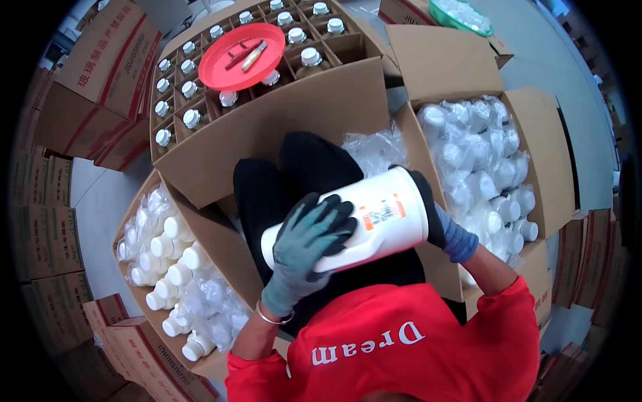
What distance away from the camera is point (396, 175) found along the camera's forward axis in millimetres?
276

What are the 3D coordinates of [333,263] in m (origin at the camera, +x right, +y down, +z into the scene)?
(0.014, 0.075, 0.235)

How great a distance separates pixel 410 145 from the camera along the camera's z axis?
0.586 m

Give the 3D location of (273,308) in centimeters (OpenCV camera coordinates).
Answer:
(-6.9, 15.4, 25.6)

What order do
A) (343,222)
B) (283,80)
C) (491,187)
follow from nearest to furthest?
(343,222) → (283,80) → (491,187)

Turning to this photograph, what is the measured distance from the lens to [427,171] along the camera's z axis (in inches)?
21.66

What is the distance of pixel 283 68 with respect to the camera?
0.431 metres

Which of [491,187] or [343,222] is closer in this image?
[343,222]

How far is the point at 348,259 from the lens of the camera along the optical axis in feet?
0.769

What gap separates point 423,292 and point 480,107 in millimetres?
677

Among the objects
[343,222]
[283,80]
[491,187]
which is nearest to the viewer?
[343,222]

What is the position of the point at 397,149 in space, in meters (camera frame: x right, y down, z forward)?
(0.228, -0.151, 0.575)

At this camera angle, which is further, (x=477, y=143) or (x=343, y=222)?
(x=477, y=143)

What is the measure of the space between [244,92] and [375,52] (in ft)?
1.189

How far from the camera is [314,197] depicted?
27.3 centimetres

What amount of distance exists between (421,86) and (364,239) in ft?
2.064

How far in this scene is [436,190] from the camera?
52.9cm

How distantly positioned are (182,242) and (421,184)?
771 millimetres

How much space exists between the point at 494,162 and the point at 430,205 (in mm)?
548

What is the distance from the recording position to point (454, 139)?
54.5cm

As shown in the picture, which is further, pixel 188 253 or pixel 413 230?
pixel 188 253

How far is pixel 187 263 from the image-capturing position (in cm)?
55.1

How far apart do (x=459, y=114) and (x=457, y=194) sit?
28.0 centimetres
